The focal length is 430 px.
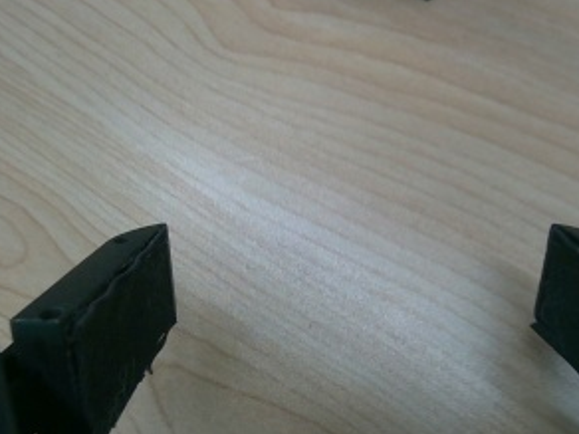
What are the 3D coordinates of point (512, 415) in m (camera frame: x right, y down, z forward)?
(0.051, 0.045, 0.094)

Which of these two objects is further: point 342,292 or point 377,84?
point 377,84

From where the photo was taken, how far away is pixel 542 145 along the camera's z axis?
0.119 meters

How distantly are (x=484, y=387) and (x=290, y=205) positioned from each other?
0.224 ft

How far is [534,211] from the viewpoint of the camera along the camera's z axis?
11.2 cm

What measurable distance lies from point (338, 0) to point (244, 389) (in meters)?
0.133

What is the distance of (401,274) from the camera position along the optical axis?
0.365ft

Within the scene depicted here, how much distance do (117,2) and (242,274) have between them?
0.124 meters

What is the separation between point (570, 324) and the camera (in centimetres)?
7.8

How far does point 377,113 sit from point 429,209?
35 millimetres

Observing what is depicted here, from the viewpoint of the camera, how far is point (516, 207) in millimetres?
113

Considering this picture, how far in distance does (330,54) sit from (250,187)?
0.055 m

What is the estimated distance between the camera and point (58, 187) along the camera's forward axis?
0.139 metres

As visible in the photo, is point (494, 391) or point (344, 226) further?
point (344, 226)

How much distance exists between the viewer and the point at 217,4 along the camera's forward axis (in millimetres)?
162

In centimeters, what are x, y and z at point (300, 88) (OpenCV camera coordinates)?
(0.4, -4.2, 14.1)

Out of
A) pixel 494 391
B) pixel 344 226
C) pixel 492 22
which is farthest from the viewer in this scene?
pixel 492 22

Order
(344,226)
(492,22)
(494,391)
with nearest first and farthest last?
1. (494,391)
2. (344,226)
3. (492,22)

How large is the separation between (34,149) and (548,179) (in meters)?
0.159

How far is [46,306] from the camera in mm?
64

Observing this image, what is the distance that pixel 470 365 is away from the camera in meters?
0.100

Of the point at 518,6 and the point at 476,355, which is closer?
the point at 476,355

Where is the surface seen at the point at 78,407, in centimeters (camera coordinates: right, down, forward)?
(-3.0, 2.7, 6.3)
